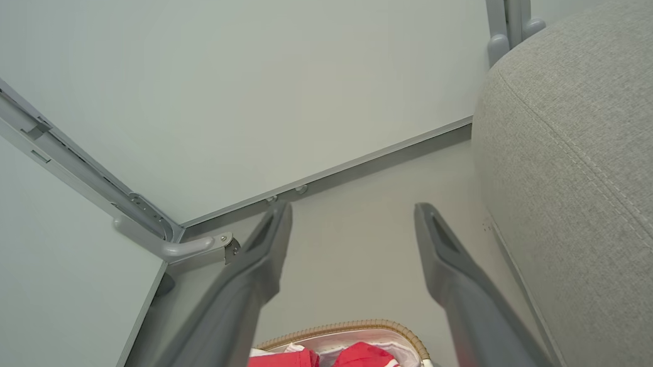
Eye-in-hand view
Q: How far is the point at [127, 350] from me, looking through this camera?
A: Approx. 82.6 centimeters.
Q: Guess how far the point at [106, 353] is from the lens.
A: Approx. 77.7 centimeters.
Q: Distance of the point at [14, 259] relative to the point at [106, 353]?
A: Approx. 30.9 centimeters.
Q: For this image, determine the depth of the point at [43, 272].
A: Approx. 71.9 centimeters.
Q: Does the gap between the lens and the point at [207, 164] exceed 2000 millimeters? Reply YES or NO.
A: NO.
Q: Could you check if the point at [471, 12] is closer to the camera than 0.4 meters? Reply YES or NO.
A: NO.
